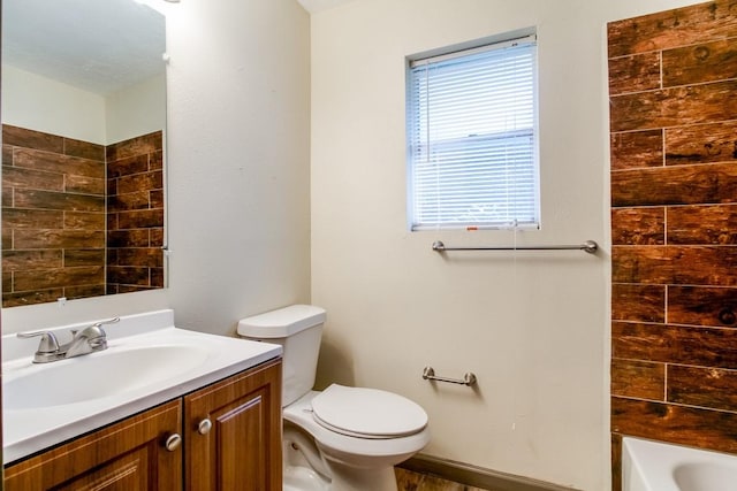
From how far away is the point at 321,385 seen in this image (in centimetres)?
214

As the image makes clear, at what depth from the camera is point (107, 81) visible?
1.21 meters

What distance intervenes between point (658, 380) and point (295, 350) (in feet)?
4.58

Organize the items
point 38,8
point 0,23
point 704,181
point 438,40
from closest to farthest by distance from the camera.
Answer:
point 0,23 < point 38,8 < point 704,181 < point 438,40

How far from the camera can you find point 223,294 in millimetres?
1542

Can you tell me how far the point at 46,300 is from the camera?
1.06 meters

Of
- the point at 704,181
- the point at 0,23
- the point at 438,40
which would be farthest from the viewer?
the point at 438,40

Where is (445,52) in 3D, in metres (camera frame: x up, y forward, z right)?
(0.90, 1.85, 0.36)

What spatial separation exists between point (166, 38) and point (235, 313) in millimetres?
1019

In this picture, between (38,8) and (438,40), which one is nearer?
(38,8)

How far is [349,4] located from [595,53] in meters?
1.19

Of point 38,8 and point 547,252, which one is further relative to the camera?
point 547,252

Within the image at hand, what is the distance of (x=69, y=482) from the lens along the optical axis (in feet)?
2.25

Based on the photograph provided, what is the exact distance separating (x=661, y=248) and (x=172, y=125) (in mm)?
1812

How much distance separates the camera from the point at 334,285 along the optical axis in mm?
2070

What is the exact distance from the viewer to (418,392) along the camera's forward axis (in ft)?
6.20

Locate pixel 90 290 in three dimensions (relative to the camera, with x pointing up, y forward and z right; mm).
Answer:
(-131, 1155, -811)

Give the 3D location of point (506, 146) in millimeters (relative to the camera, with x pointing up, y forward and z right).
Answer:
(440, 1759, 611)

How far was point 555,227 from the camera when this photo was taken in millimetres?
1625

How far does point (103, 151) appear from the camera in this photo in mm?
1180

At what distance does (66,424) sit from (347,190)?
1.52m

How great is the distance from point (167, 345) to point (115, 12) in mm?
1039
